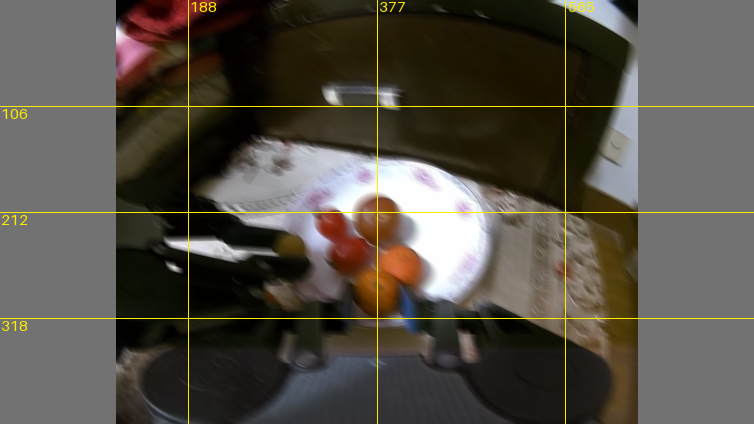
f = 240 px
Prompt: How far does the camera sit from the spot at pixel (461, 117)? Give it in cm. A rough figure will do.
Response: 23

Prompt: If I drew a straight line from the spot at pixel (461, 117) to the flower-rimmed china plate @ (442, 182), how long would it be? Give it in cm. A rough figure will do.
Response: 8

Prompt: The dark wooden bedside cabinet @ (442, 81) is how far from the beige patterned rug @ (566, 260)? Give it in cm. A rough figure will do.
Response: 22

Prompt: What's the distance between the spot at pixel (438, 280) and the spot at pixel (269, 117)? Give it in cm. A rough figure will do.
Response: 36

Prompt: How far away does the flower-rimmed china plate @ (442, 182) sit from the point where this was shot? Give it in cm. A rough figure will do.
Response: 24

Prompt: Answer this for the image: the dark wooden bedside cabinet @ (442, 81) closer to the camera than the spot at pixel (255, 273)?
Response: no

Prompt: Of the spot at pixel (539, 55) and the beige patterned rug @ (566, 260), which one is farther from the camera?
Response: beige patterned rug @ (566, 260)

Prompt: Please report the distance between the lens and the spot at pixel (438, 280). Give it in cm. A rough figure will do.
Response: 19

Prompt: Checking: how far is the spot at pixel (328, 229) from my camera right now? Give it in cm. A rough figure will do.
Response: 21

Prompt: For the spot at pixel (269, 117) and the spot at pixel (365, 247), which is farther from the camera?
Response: spot at pixel (269, 117)

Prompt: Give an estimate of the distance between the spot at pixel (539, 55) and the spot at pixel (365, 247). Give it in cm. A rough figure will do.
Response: 24

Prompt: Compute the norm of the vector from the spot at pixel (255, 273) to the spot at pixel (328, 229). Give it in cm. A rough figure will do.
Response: 11

